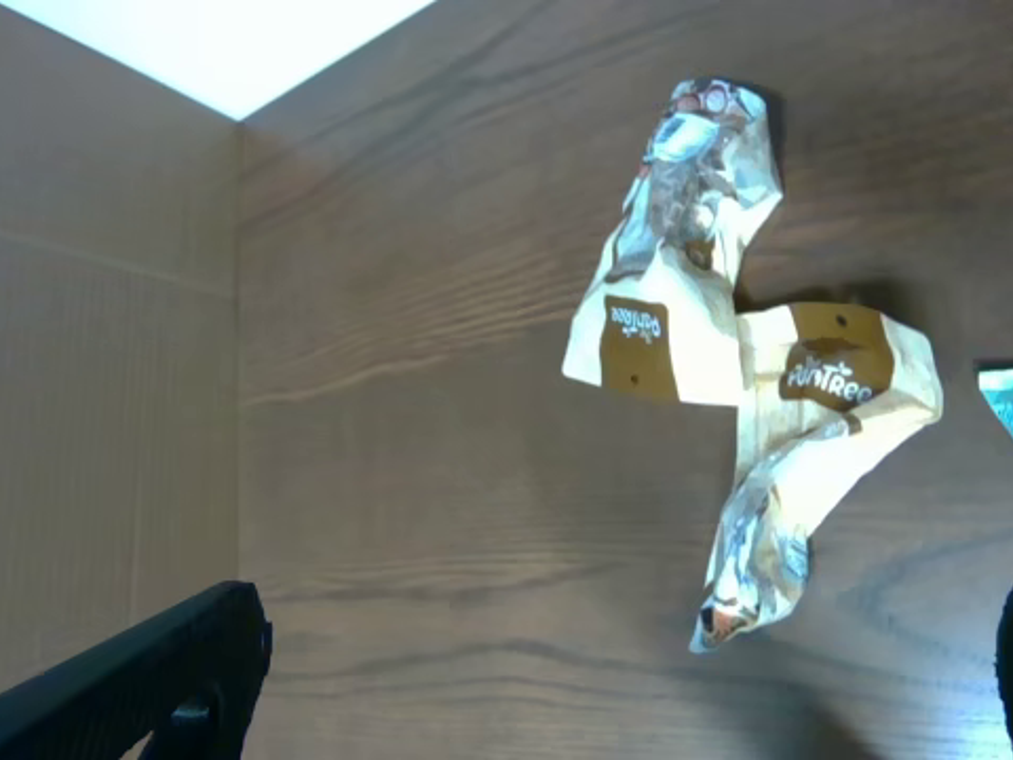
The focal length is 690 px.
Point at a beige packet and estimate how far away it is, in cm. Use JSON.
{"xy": [653, 347], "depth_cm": 44.0}
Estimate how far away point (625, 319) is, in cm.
45.7
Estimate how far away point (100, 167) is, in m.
0.655
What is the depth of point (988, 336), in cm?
38.1
